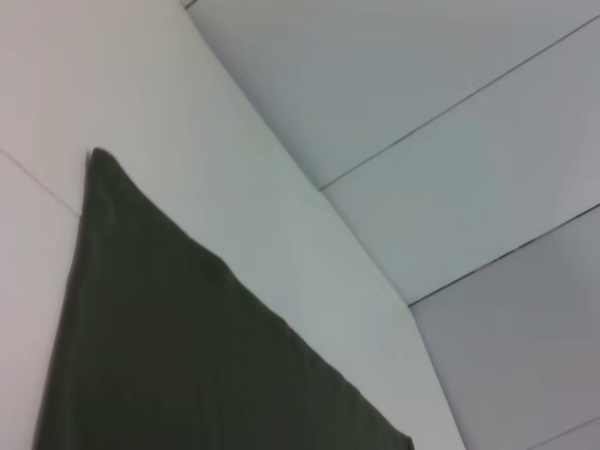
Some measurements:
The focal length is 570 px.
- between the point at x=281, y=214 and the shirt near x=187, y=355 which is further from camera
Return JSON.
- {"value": "point at x=281, y=214"}
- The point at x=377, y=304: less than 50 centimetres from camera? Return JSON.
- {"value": false}
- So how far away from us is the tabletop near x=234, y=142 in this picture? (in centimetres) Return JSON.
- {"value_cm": 69.7}
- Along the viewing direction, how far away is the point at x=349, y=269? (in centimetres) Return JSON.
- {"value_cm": 88.8}
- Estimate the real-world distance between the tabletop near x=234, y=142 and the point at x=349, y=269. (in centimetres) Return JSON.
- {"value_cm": 30.1}
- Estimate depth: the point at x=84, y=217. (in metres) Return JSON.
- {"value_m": 0.335}
